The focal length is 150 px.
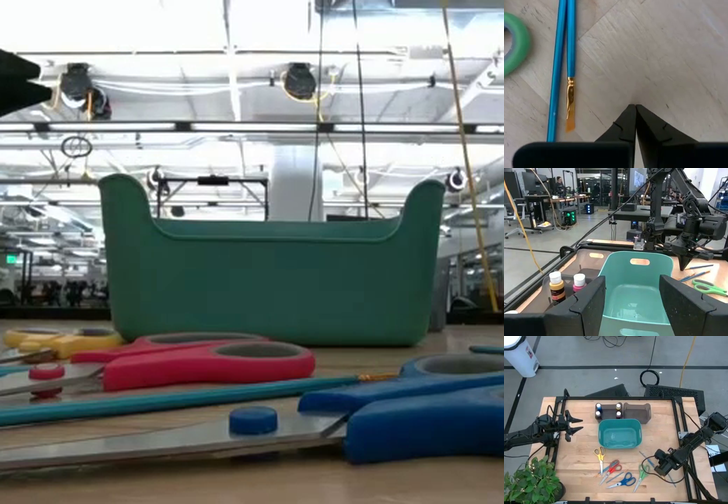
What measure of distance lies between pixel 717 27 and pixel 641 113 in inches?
2.63

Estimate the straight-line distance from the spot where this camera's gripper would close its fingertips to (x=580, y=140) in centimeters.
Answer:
4.4

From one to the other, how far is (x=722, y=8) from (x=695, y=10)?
0.015 m

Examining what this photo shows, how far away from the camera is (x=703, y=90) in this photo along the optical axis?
95mm

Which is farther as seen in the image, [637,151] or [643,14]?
[637,151]

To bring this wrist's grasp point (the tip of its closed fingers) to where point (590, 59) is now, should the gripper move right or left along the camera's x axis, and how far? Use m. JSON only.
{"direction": "left", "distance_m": 0.029}

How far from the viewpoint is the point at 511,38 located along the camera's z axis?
0.093 meters

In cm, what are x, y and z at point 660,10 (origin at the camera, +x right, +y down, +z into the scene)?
(2.5, -4.2, 8.5)

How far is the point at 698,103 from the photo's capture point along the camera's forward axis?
97 mm

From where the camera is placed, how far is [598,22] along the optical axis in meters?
0.089

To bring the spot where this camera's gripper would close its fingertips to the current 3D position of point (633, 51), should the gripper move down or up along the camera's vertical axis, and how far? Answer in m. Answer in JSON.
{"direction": "up", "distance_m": 0.039}

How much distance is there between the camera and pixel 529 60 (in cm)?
9.7

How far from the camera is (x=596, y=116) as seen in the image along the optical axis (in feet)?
0.339

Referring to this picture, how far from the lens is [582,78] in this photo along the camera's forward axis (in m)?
0.098

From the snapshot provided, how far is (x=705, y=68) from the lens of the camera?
92 mm

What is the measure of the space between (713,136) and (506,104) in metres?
0.145

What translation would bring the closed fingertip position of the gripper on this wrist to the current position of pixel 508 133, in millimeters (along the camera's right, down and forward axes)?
(-92, 17, 2)

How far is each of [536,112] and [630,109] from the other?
65mm

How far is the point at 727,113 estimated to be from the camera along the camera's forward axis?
3.84 inches

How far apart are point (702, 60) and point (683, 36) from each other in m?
0.019

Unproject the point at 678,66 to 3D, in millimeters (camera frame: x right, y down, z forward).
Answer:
(39, -11, 92)

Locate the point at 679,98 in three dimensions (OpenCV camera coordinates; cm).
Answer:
(4.1, 1.0, 9.7)
